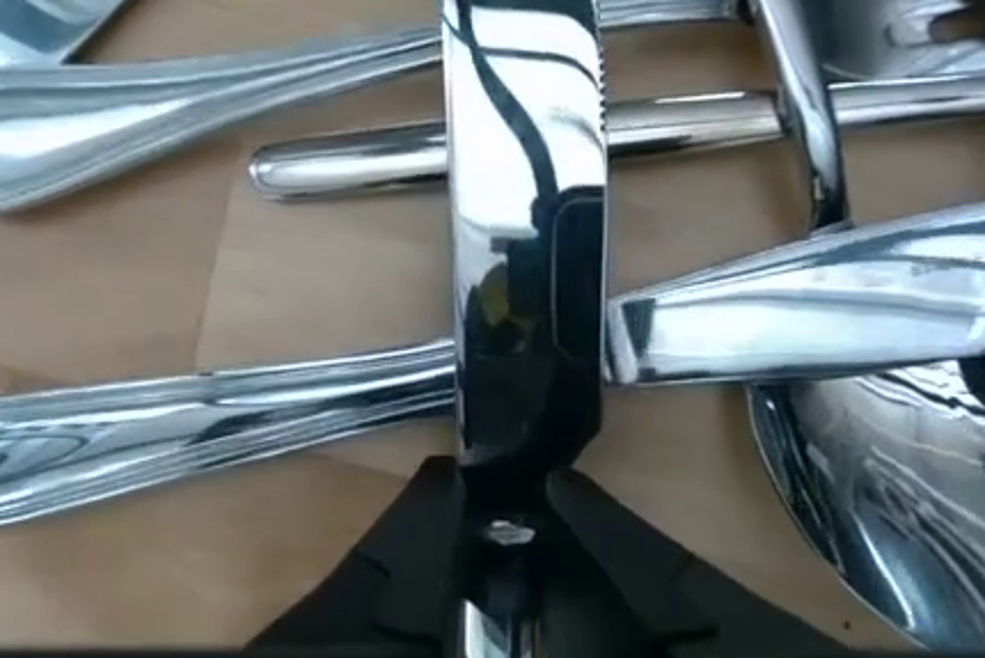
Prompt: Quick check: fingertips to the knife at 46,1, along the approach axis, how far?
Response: around 2.5 cm

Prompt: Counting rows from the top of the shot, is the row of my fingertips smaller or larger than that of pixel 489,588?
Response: smaller

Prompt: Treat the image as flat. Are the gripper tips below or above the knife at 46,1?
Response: below

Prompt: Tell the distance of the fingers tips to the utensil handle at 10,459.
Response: around 7.3 cm

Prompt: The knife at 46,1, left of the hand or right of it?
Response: left

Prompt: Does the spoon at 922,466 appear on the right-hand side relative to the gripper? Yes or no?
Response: yes

